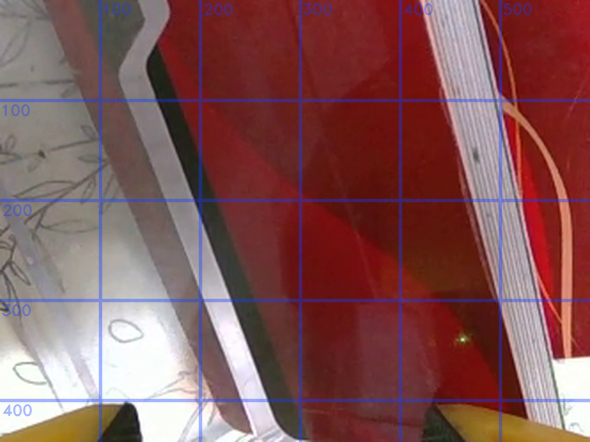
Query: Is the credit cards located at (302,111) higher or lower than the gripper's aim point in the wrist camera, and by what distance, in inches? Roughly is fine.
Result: up: 2 inches
